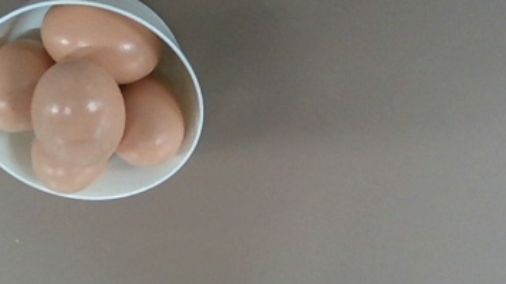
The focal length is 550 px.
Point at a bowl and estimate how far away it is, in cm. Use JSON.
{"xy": [122, 181], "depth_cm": 31.1}
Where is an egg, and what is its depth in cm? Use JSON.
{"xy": [78, 31], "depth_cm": 25.4}
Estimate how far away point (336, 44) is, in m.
0.304
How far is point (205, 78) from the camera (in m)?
0.318
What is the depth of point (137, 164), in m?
0.289
